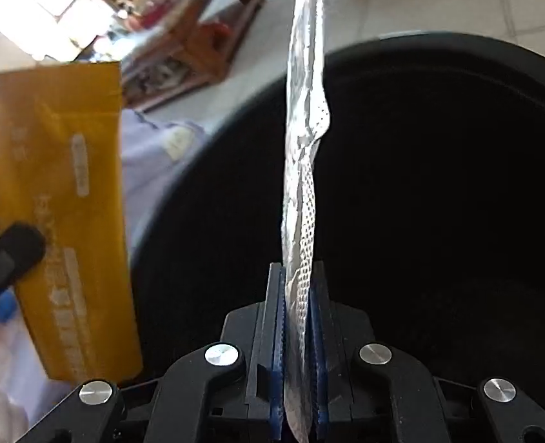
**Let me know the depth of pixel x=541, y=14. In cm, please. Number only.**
96.6

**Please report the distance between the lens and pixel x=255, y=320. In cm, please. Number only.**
9.8

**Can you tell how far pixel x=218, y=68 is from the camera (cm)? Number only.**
204.7

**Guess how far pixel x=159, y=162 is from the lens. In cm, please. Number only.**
37.9

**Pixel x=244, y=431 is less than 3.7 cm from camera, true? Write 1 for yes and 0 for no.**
0

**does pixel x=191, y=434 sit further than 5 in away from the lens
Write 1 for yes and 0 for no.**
0

